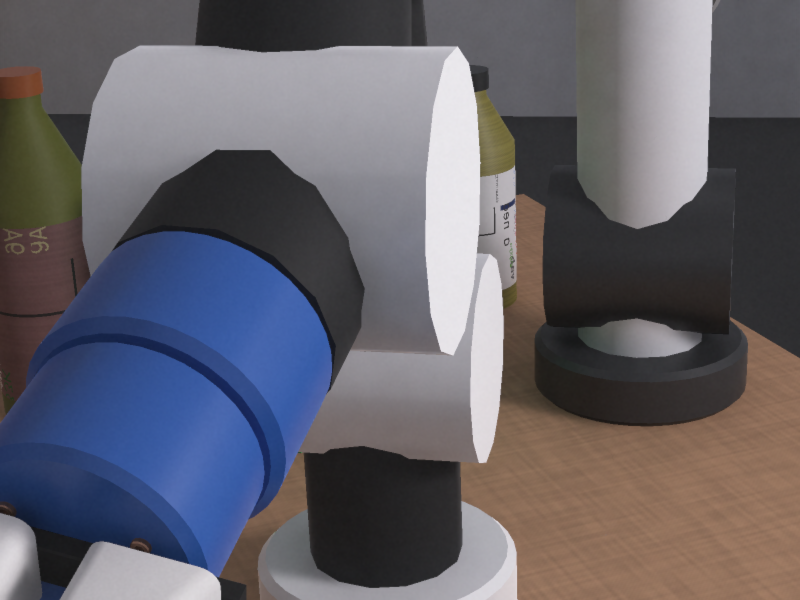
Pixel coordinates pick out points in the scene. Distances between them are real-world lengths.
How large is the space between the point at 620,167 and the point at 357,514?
12.01 inches

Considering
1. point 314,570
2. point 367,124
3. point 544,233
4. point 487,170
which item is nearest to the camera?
point 367,124

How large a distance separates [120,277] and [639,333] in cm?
58.0

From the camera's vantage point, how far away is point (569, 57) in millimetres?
4333

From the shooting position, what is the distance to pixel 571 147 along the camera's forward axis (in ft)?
13.382

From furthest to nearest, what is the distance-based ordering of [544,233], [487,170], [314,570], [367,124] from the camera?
[487,170] > [544,233] > [314,570] > [367,124]

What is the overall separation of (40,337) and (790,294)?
228.6 cm

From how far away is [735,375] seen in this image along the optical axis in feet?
3.061

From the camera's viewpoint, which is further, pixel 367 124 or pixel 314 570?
pixel 314 570

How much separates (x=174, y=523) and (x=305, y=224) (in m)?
0.105

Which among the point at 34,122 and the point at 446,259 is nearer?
the point at 446,259

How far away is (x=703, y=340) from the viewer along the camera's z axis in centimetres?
95.3

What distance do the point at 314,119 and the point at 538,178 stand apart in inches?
134.43

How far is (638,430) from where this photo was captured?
3.008ft

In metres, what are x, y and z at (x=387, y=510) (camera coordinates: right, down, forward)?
(-0.006, 0.094, 0.682)

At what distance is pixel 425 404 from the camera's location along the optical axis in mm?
645

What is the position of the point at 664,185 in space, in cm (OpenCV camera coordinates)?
(15.4, -6.7, 88.8)

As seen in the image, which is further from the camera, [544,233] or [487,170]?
[487,170]

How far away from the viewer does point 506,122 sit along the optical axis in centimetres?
435.9

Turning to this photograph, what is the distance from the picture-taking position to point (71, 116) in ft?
15.230

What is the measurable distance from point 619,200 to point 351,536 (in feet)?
1.001

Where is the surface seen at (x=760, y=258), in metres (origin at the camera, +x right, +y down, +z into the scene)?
(0.757, -0.087, 3.199)

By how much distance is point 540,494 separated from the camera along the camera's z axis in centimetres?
84.6
